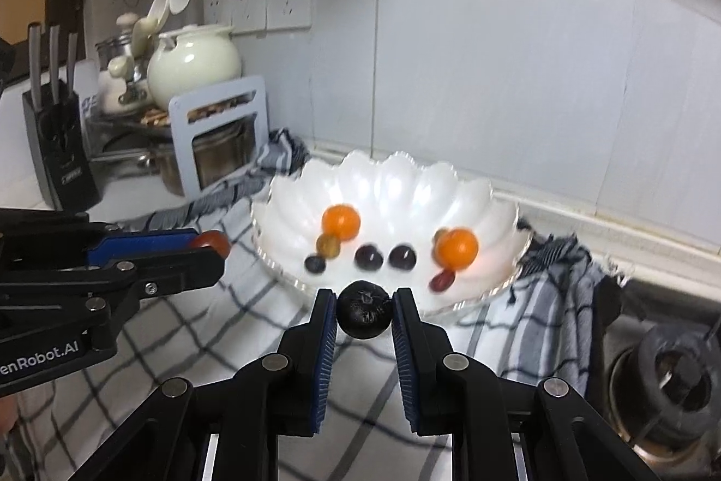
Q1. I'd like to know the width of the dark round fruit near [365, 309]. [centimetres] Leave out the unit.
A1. 2.1

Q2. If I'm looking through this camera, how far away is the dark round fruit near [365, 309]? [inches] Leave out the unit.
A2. 4.6

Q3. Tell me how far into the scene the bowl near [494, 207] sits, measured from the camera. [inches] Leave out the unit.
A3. 14.8

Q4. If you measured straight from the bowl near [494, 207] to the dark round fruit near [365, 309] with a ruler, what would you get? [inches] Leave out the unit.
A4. 12.0

